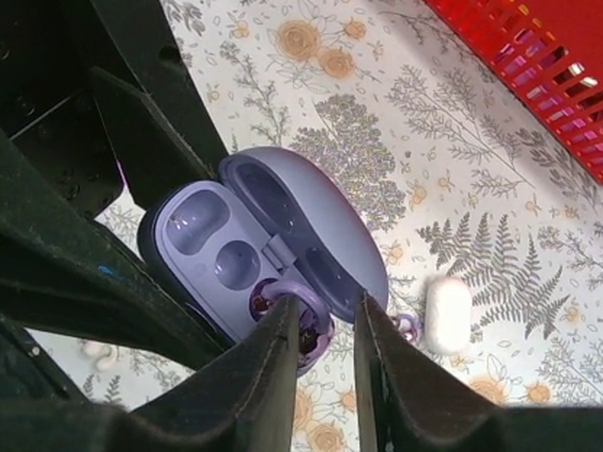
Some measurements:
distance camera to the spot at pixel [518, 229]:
52 cm.
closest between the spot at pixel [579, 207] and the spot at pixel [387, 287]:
The spot at pixel [387, 287].
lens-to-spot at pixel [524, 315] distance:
51 cm.
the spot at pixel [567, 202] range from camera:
53 cm.
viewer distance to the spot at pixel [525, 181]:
53 cm.
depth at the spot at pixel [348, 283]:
15 cm.
